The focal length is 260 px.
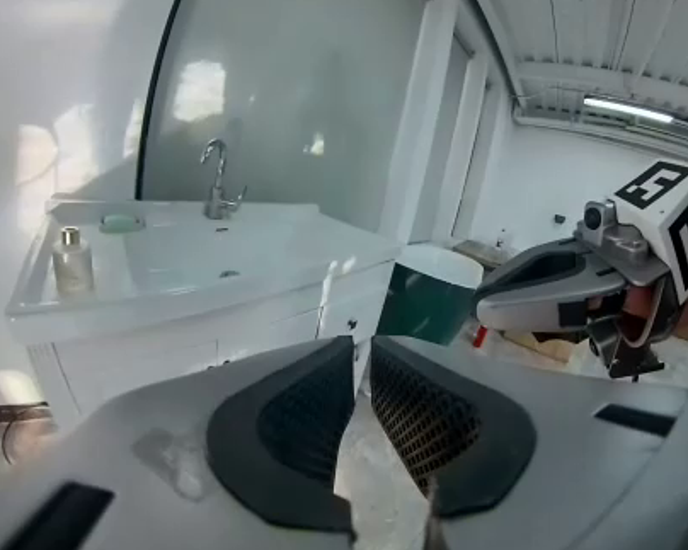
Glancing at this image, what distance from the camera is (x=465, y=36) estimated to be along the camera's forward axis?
5.535ft

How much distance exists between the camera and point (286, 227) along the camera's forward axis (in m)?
0.910

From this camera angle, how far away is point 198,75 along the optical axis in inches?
26.34

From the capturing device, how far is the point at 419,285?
1.127 metres

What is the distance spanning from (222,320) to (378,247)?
1.752 ft

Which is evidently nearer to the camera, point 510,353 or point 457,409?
point 457,409

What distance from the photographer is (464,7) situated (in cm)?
128.3

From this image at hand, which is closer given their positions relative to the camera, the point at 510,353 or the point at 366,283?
the point at 366,283

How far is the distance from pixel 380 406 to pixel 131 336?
1.479 ft

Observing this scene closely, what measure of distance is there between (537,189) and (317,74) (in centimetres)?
415.2

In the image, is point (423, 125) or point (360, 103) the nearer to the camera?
point (360, 103)

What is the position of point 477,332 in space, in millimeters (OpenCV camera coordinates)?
(947, 448, 1759)

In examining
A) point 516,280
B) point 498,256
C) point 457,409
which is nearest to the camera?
point 457,409

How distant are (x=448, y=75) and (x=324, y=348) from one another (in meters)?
2.735

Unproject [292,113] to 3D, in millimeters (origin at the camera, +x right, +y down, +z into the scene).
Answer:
(-247, -724, 1004)

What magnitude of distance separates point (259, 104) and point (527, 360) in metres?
2.302

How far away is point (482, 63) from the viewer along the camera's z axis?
1.938m

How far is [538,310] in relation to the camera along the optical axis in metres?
0.151

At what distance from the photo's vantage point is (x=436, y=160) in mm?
2218

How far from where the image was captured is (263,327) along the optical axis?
58.9 centimetres

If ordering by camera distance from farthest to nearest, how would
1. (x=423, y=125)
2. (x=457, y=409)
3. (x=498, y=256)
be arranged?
(x=498, y=256) → (x=423, y=125) → (x=457, y=409)

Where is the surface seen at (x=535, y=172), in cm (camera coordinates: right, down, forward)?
(318.4, -153.7, 338.3)

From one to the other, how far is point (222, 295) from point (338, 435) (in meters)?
0.398
